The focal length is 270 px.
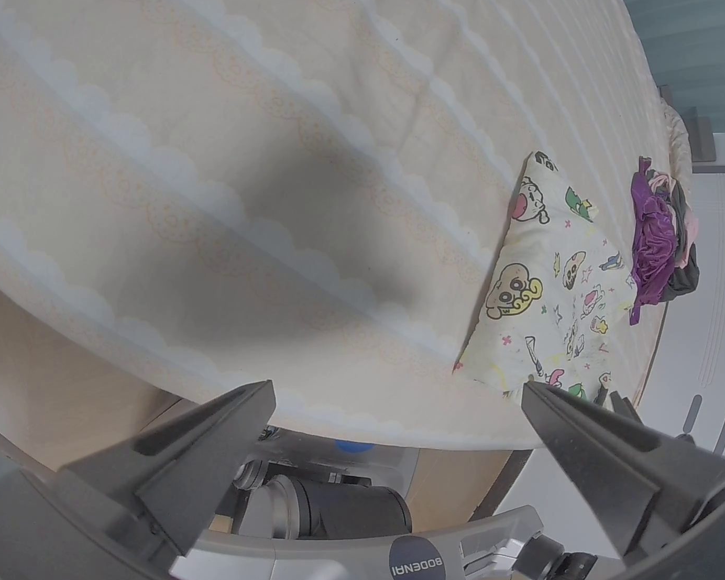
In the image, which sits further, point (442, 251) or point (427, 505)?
point (427, 505)

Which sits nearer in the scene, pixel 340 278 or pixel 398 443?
pixel 340 278

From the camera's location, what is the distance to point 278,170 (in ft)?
0.407

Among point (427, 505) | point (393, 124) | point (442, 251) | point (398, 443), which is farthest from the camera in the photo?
point (427, 505)

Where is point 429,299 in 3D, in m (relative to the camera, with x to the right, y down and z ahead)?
(0.045, 0.007, 0.180)

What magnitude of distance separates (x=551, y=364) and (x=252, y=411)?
24.3 centimetres

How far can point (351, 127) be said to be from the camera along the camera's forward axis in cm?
13.5

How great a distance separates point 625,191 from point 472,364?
0.500 m

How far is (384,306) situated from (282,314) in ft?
0.197

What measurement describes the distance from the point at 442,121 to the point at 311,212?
112mm

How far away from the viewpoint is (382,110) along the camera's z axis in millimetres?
140

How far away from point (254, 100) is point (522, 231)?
202 mm

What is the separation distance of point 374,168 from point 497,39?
0.193 m

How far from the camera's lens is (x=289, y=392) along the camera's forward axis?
0.505 feet

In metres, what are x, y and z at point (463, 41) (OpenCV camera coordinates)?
(0.075, -0.195, 0.151)

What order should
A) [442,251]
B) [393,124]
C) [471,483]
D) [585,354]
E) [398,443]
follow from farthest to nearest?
[471,483]
[585,354]
[398,443]
[442,251]
[393,124]

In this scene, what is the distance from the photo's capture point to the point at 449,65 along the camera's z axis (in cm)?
15.1

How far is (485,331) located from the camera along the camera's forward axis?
18.5 cm

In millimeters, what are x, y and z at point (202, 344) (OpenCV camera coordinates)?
(-80, 28, 127)

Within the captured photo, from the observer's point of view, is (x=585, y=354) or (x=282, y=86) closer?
(x=282, y=86)

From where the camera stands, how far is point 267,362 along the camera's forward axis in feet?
0.472

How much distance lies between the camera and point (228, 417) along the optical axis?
75 mm

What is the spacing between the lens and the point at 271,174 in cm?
12.3
